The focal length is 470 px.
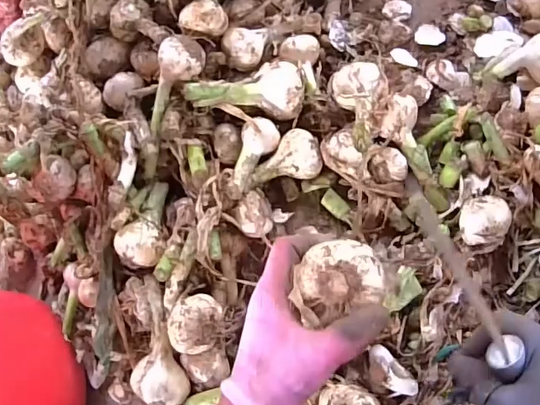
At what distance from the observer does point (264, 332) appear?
0.29 meters

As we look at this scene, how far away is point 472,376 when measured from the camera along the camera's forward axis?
281mm

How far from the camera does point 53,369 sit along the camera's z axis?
0.51m

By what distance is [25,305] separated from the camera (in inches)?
21.43

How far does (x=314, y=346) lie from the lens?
0.27 meters

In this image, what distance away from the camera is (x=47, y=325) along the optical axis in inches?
21.50

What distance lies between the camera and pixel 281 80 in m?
0.49

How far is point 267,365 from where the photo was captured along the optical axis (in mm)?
275

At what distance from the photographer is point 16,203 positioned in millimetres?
574
